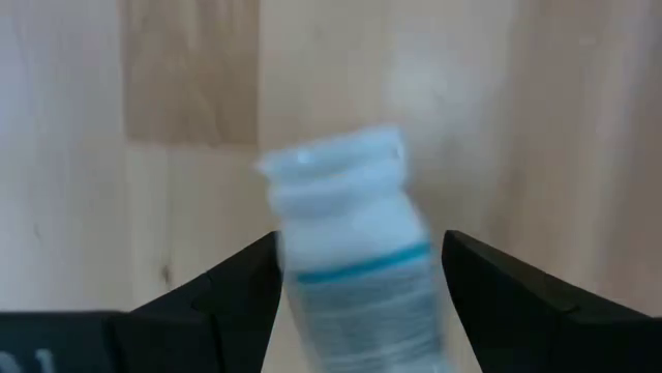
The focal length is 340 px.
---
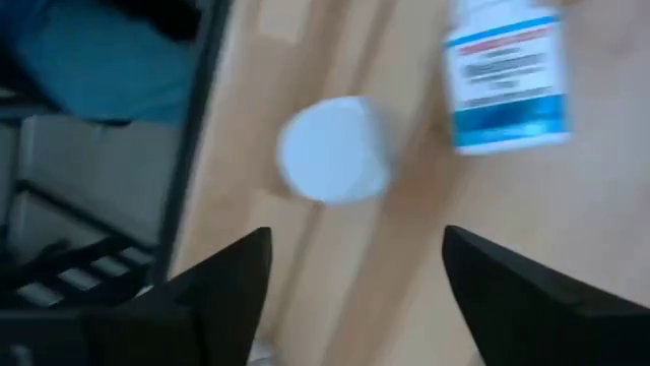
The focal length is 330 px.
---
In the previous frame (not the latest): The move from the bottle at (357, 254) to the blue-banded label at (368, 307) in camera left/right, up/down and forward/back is 0.4 cm to the right, 1.7 cm down and 0.3 cm forward.
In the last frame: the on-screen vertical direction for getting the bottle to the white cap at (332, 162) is down
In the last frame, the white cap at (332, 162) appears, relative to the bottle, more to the left.
